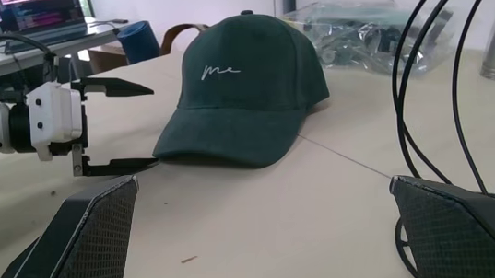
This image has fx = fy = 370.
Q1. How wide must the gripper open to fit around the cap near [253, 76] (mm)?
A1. 164 millimetres, roughly.

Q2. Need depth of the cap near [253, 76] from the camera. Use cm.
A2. It's about 43.2 centimetres away.

